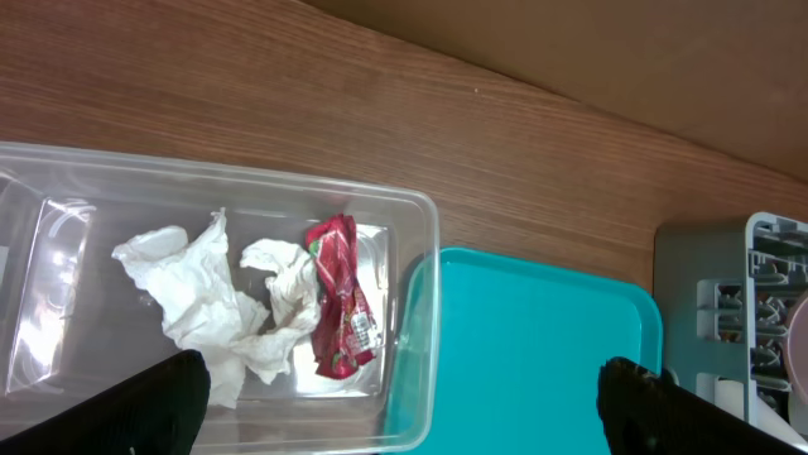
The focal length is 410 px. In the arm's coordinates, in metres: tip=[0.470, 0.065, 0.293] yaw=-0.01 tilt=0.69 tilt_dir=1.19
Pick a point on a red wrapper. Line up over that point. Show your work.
Red wrapper: at (344, 336)
Going straight down, the gripper lands at: (315, 321)
Gap right in the picture ≈ 0.023 m
Gap up in the picture ≈ -0.013 m
Picture right, in the arm's axes = (cos(yaw), sin(yaw)) = (cos(-0.01), sin(-0.01)) = (1.000, -0.010)
Picture up, in the arm's axes = (-sin(yaw), cos(yaw)) = (0.010, 1.000)
Move = gap right * picture right + gap up * picture up = 0.023 * (1.000, -0.010) + (-0.013) * (0.010, 1.000) = (0.023, -0.013) m
Goal = tip + move = (0.470, 0.065) + (0.023, -0.013) = (0.493, 0.052) m
Length of the move = sqrt(0.023^2 + (-0.013)^2) = 0.026 m
Already lined up (within 0.02 m)? 0.026 >= 0.02, so no
